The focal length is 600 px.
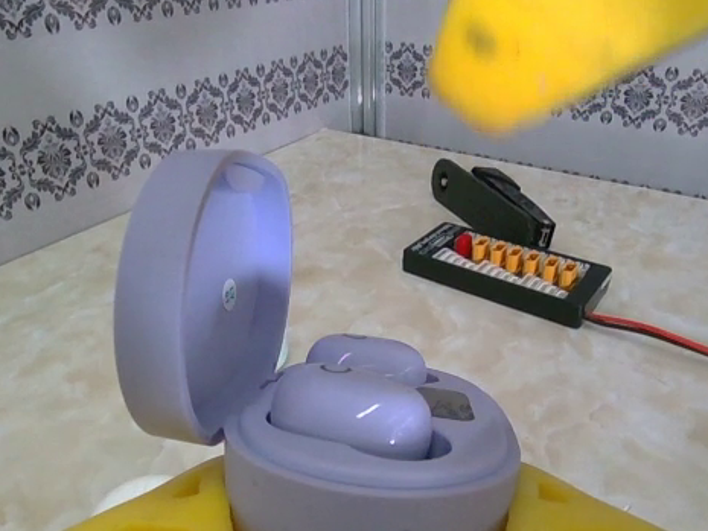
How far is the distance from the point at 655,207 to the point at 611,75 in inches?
21.15

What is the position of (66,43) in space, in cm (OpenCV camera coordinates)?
(-24.0, -18.5, 50.5)

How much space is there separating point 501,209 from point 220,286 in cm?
44.1

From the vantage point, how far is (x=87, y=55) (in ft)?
1.715

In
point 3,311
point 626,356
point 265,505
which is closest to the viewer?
point 265,505

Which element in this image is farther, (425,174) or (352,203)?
(425,174)

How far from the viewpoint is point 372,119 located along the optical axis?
2.858ft

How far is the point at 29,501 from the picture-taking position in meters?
0.286

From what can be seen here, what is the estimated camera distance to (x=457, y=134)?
32.25 inches

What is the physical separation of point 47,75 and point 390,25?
465 millimetres

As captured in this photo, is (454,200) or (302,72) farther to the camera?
(302,72)

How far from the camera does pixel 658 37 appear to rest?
0.099 meters

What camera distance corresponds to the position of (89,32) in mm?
519

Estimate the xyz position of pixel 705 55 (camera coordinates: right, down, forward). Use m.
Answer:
(0.368, -0.220, 0.620)

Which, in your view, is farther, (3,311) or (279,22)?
(279,22)

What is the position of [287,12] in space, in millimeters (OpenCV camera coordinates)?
(-78, -297, 712)

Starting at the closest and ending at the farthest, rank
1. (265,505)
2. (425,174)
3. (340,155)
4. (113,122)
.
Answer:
(265,505) < (113,122) < (425,174) < (340,155)

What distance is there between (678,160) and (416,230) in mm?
350

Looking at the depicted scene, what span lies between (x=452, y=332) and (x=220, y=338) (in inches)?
12.59

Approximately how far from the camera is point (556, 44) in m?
0.100

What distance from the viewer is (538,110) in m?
0.102

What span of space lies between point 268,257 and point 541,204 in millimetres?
518

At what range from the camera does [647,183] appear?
27.66 inches
